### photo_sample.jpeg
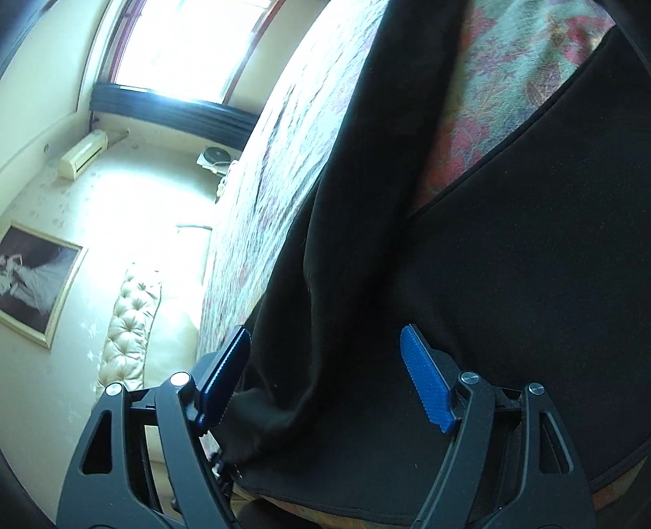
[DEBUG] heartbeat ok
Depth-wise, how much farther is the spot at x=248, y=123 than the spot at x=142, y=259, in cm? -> 123.4
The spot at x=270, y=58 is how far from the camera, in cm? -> 215.3
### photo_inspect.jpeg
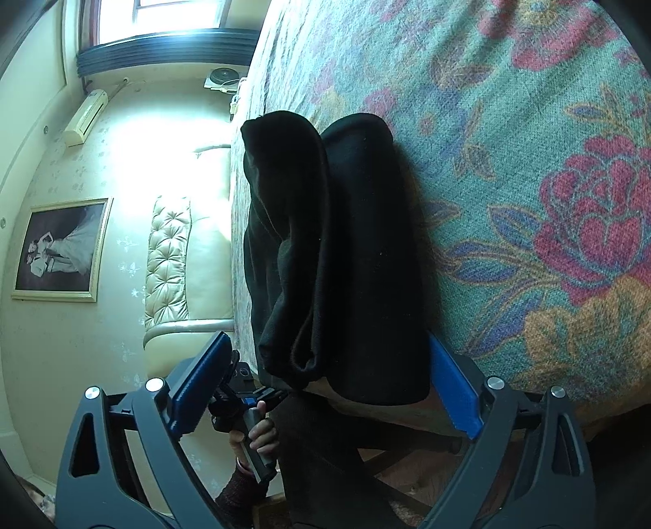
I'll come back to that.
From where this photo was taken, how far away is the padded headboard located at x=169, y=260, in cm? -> 131.9
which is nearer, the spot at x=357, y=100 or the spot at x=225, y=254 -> spot at x=357, y=100
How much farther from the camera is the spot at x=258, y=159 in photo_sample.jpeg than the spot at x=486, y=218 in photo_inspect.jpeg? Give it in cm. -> 52.6
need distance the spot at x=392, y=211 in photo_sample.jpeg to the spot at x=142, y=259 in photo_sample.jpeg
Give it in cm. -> 176.2
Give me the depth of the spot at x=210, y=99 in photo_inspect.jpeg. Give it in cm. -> 212.0
